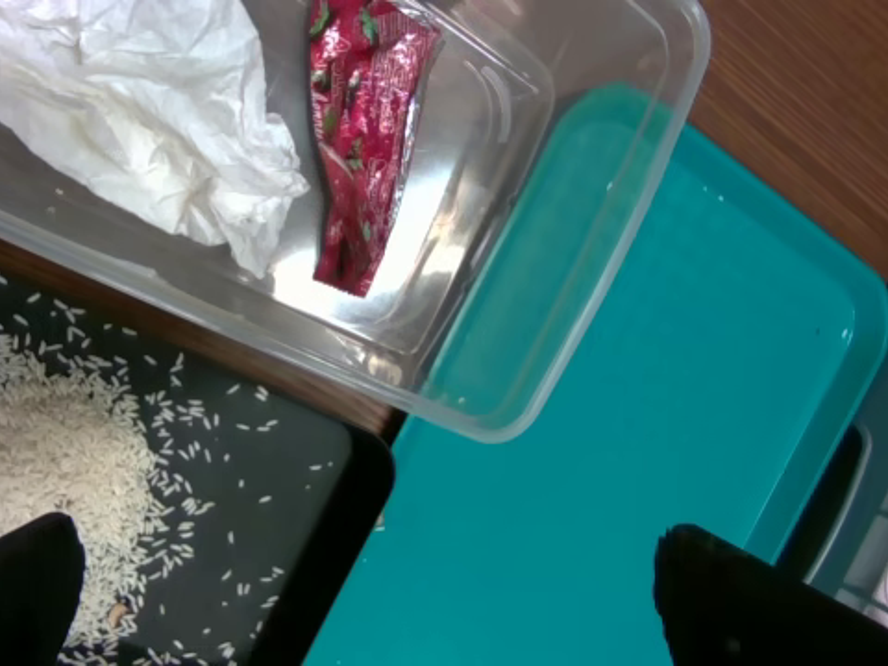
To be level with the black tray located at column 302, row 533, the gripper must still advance 17.2 centimeters.
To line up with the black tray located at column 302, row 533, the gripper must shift left.
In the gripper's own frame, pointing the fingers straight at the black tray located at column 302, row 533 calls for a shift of 3.7 centimeters left and 16.6 centimeters down.
